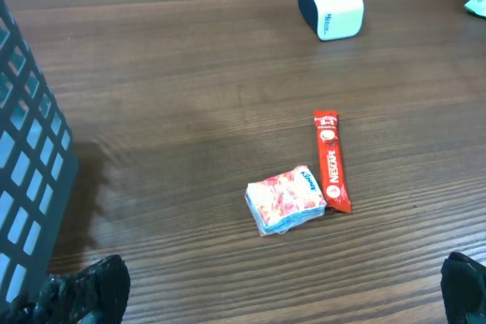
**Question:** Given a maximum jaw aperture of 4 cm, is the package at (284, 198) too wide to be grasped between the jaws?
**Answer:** yes

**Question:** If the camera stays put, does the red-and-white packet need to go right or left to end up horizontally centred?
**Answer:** left

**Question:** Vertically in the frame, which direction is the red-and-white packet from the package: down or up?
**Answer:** up

